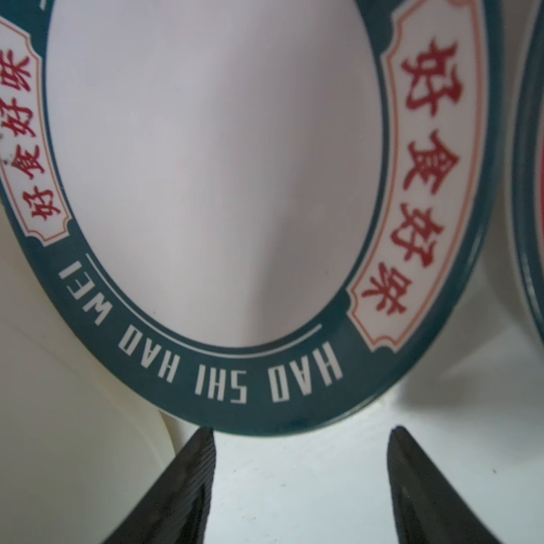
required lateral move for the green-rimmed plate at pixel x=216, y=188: left
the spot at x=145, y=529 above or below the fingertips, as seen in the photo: below
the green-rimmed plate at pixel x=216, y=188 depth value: 4 inches
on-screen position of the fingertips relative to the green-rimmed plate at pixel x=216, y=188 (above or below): below
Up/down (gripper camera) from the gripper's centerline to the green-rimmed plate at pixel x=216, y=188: up
